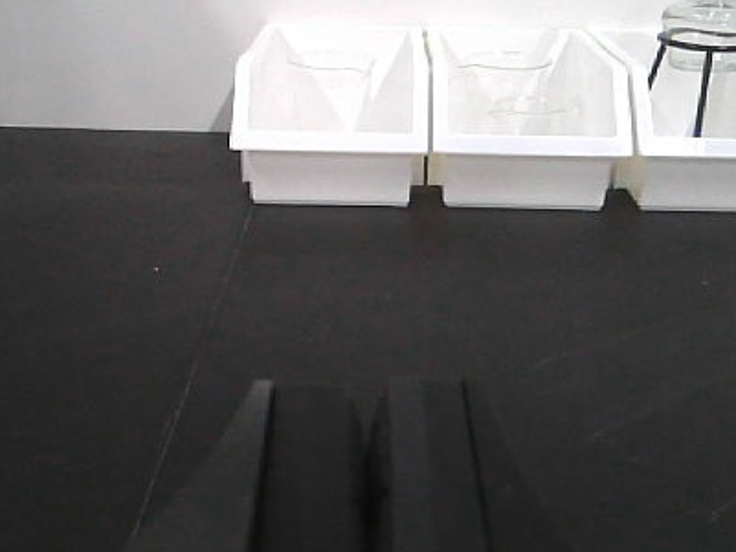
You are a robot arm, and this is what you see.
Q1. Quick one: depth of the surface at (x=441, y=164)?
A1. ~0.724 metres

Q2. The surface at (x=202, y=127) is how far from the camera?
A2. ~0.886 metres

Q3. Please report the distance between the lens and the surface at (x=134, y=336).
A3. ~0.517 metres

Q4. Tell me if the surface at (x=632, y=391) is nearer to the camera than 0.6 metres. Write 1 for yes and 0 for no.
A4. 1

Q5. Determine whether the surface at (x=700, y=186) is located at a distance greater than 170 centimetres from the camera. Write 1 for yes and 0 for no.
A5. 0

